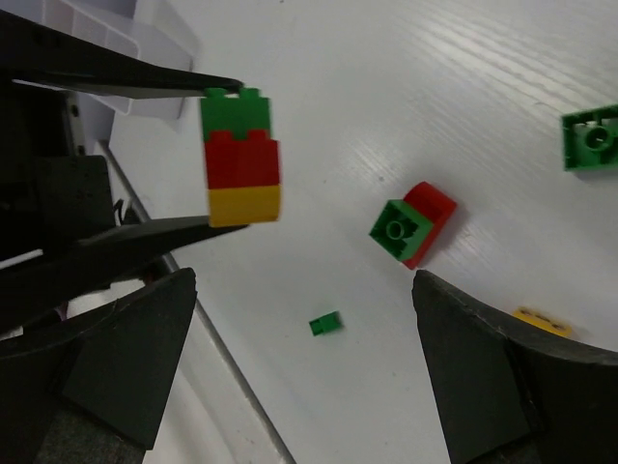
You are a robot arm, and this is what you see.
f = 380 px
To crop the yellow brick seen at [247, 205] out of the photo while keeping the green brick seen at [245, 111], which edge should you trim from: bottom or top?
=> bottom
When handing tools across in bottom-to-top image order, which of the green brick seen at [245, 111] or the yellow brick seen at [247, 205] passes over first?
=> the yellow brick
